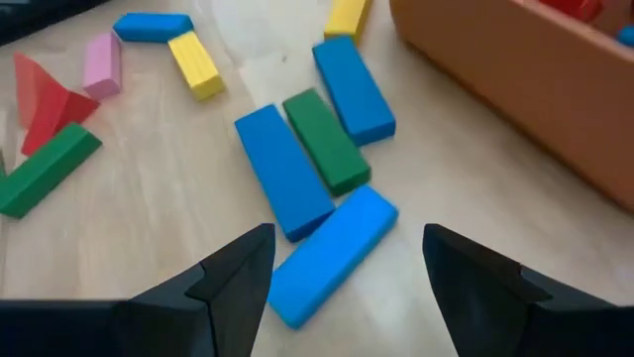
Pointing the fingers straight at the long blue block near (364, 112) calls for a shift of 1.7 cm to the right and 2.5 cm up.
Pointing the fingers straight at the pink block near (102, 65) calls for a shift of 19.6 cm to the left and 5.1 cm up.
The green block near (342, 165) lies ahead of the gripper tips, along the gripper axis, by 7.5 cm.
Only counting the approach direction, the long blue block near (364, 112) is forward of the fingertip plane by 10.2 cm.
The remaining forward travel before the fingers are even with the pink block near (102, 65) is 19.3 cm.
